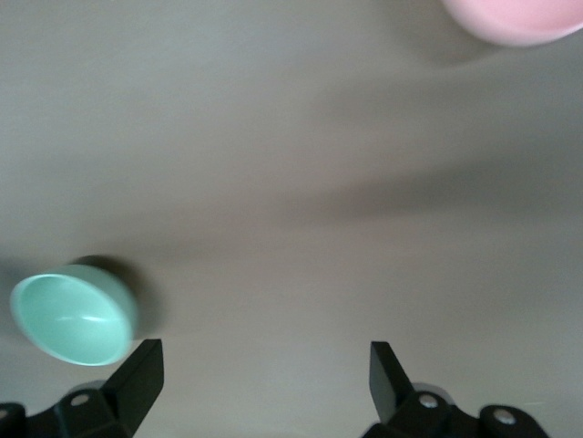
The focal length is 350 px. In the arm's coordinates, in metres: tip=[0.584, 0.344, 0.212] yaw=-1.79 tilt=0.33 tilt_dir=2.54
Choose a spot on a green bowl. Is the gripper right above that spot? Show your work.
Green bowl: at (74, 310)
Going straight down, the gripper lands at: (306, 193)
Gap right in the picture ~ -0.286 m
Gap up in the picture ~ -0.153 m
Picture right, in the arm's axes = (cos(yaw), sin(yaw)) = (cos(-1.79), sin(-1.79)) = (-0.217, -0.976)
Picture up, in the arm's axes = (-sin(yaw), cos(yaw)) = (0.976, -0.217)
Move = gap right * picture right + gap up * picture up = -0.286 * (-0.217, -0.976) + (-0.153) * (0.976, -0.217) = (-0.087, 0.312) m
New position = tip + move = (0.584, 0.344) + (-0.087, 0.312) = (0.497, 0.656) m
Distance to move = sqrt((-0.087)**2 + 0.312**2) = 0.324 m
Lined up (within 0.02 m)? 0.324 >= 0.02, so no
